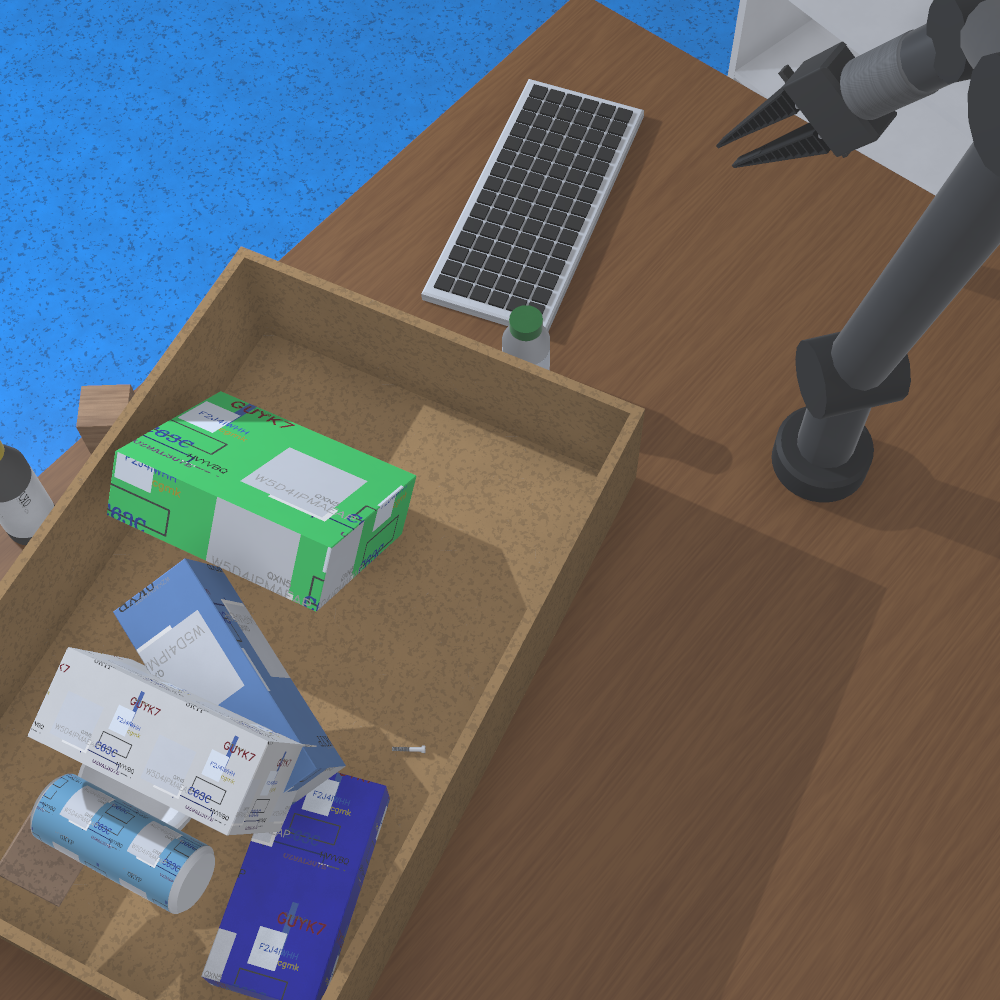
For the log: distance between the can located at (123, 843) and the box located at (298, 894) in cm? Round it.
15
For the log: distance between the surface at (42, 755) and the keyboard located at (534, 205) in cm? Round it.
71
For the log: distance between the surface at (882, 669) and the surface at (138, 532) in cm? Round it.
67
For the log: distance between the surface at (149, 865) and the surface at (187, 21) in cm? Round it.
226
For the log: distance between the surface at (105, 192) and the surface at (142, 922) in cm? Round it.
185
